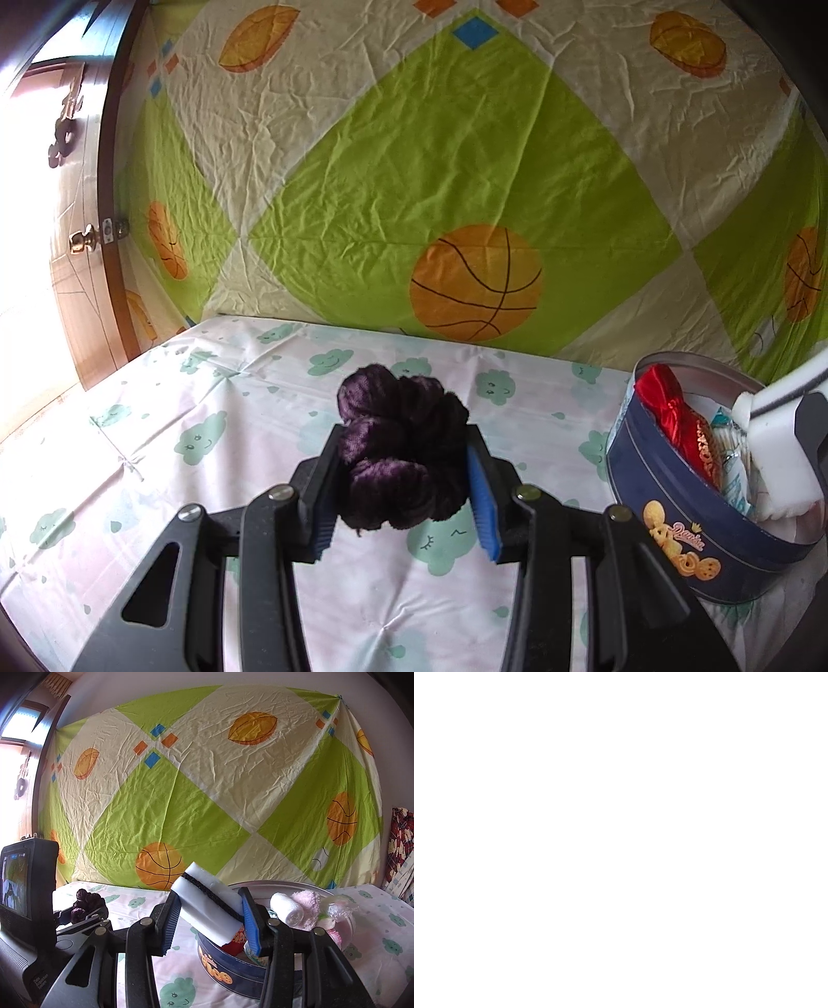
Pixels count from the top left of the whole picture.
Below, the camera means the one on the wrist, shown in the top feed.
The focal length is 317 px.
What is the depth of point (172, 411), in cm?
26.0
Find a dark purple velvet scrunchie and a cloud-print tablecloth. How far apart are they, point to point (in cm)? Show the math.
Dark purple velvet scrunchie: pixel (403, 450), depth ~ 10.2 cm
Cloud-print tablecloth: pixel (207, 414), depth ~ 26.0 cm
Difference in the image plane ~ 19.2 cm
Depth difference = 26.0 - 10.2 = 15.8 cm
Straight-line distance = sqrt(difference in the image plane**2 + depth difference**2) = sqrt(19.2**2 + 15.8**2) = 24.9 cm
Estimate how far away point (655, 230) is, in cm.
24.2
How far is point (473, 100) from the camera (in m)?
0.234
